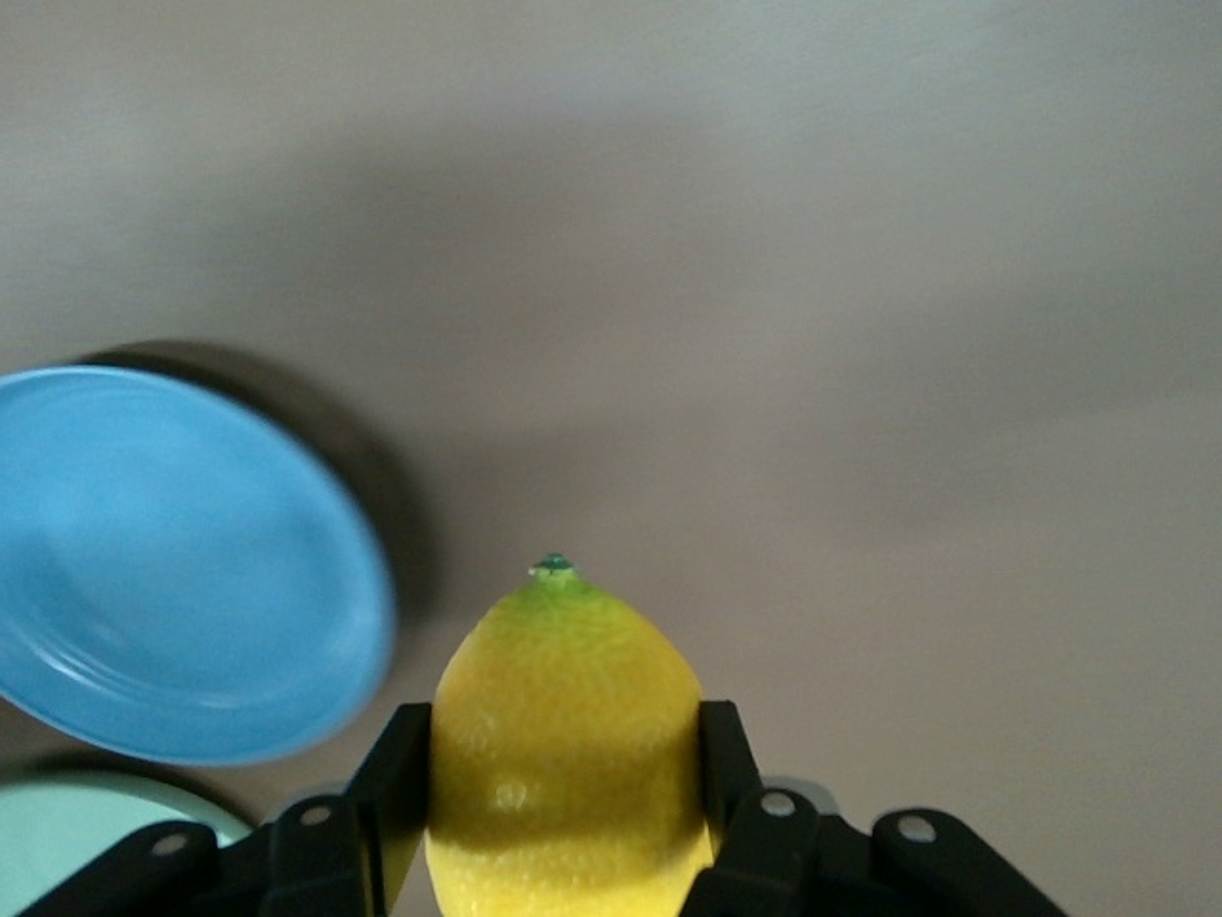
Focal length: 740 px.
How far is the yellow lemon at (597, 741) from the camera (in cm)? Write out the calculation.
Actual span ≈ 5.2 cm
Opposite edges: (430, 741), (697, 741)
Span in the image = 697 − 430 = 267 px
Depth = focal length × actual span ÷ span in the image = 740 × 5.2 ÷ 267 = 14.4 cm
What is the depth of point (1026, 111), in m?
0.25
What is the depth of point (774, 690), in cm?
35.8
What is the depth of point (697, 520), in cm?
32.0
